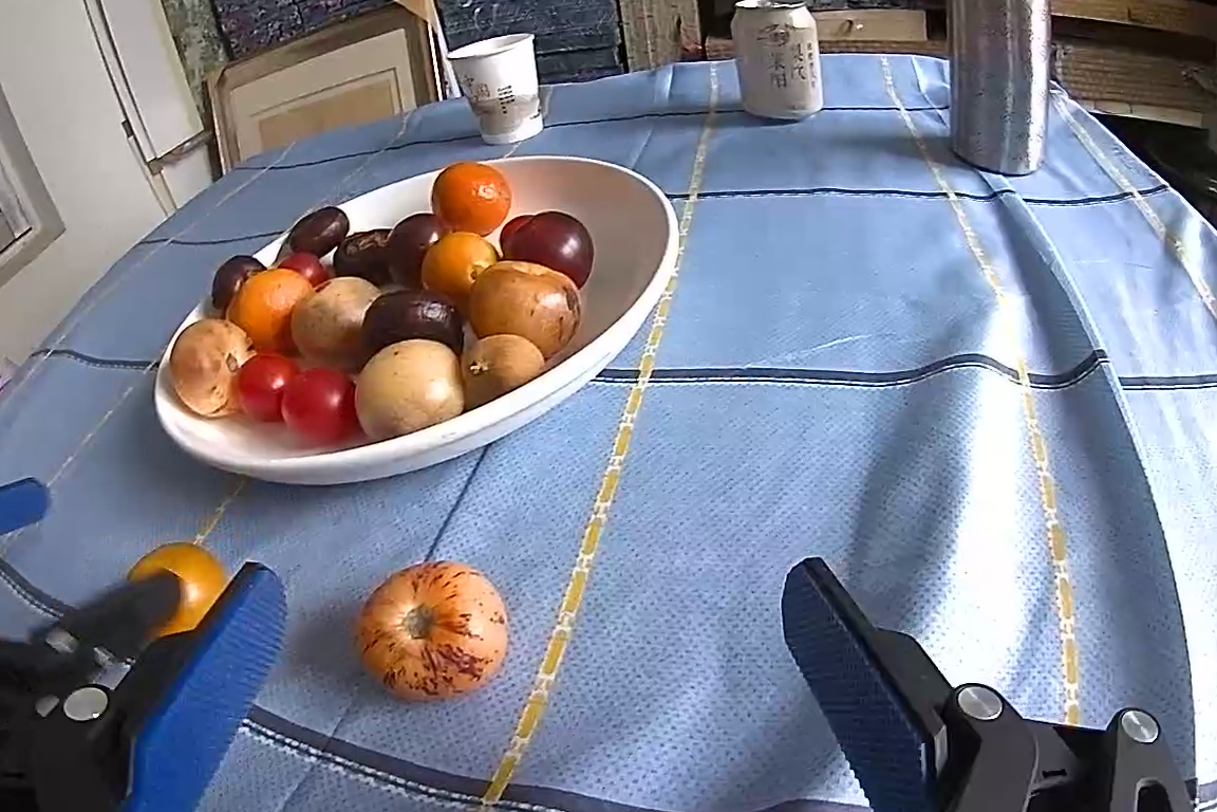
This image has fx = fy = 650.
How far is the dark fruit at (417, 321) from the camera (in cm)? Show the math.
Physical span ≈ 4.1 cm
Opposite edges: (363, 322), (463, 321)
Apparent span = √((463 - 363)² + (322 - 321)²) = 100 px
Depth = focal length × physical span / apparent span = 650 × 4.1 / 100 = 26.6 cm
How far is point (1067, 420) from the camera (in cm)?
17.6
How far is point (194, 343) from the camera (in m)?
0.26
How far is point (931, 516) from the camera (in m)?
0.17
